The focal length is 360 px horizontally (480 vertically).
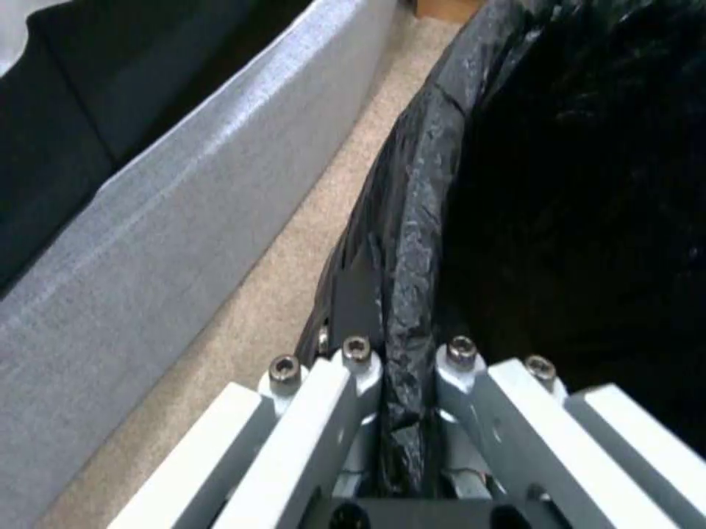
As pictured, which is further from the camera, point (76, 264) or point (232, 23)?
point (232, 23)

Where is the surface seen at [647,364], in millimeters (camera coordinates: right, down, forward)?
(170, 43, 206)

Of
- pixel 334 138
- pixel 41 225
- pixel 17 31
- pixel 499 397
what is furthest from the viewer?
pixel 334 138

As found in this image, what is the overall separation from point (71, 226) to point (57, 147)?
0.178ft

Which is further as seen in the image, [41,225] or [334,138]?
[334,138]

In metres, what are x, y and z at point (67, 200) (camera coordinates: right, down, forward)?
(-0.232, -0.039, 0.287)

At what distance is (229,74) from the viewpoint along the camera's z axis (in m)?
0.39

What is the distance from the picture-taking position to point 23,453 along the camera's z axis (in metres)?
0.31

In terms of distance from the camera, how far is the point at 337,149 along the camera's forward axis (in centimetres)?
58.9

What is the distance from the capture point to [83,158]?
287mm

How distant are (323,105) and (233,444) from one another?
46.6 cm

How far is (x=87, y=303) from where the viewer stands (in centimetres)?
30.8

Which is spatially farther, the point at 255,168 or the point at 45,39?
the point at 255,168

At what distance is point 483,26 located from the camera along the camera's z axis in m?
0.12

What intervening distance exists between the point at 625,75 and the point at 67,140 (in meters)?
0.36

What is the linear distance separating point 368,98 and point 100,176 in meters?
0.47

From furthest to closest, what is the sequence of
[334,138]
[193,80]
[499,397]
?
[334,138] → [193,80] → [499,397]

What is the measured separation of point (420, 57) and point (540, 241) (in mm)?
594

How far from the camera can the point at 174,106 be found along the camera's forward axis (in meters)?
0.35

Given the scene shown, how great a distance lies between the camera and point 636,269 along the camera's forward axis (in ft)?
0.65

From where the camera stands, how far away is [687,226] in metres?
0.18

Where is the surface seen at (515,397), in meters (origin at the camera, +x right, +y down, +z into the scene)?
(0.035, 0.021, 0.076)

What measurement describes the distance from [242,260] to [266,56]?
0.618 ft
